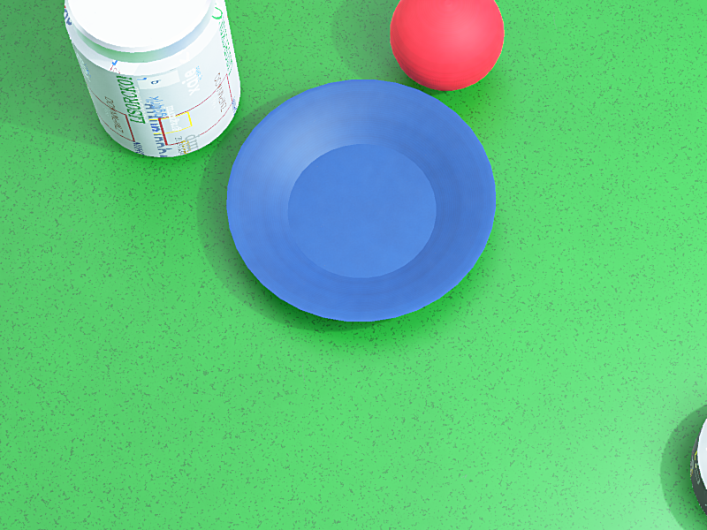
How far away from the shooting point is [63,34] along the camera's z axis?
1.028 meters

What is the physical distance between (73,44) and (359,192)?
185mm

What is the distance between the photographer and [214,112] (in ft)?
3.162

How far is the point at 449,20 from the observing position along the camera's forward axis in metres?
0.947

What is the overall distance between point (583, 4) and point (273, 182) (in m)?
0.224

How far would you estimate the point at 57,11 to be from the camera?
3.394ft

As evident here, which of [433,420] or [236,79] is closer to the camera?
[433,420]

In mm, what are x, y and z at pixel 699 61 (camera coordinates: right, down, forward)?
(207, -122, 1005)

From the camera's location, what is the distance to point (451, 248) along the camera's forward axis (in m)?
0.948

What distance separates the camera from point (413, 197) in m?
0.971

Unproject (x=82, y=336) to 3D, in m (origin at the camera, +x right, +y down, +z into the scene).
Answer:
(-0.153, 0.041, 0.947)

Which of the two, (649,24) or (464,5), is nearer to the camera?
(464,5)

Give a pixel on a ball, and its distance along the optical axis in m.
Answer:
(446, 41), 0.948 m

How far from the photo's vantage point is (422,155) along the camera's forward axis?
38.51 inches

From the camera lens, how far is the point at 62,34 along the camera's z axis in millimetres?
1028

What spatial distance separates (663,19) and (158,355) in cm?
36.6

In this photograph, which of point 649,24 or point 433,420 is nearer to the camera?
point 433,420

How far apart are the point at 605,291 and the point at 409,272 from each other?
111mm
